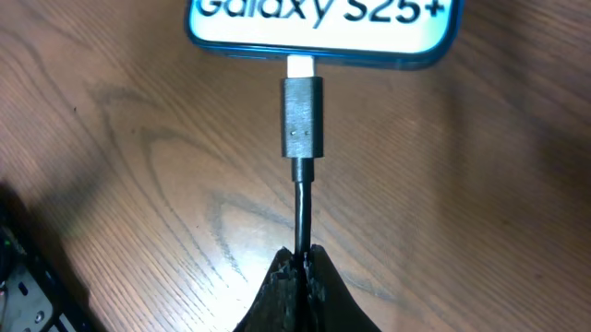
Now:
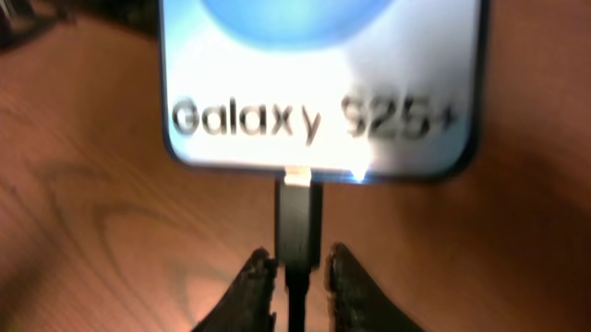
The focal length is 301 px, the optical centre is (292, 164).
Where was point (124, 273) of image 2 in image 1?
[166, 195]
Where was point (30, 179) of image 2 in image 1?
[88, 100]
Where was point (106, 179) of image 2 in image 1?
[154, 106]
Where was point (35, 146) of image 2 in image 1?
[92, 69]
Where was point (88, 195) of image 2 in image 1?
[137, 120]
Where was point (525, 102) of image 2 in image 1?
out of view
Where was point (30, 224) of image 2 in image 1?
[88, 141]
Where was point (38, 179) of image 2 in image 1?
[94, 101]
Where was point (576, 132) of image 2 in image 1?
out of view
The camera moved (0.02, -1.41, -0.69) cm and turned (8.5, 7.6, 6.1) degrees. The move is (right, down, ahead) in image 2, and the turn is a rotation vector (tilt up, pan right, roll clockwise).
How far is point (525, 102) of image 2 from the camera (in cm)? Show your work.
In image 1: out of view, so can't triangulate
Estimated depth ≈ 28.0 cm
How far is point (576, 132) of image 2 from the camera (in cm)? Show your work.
In image 1: out of view, so can't triangulate
Estimated depth ≈ 26.5 cm
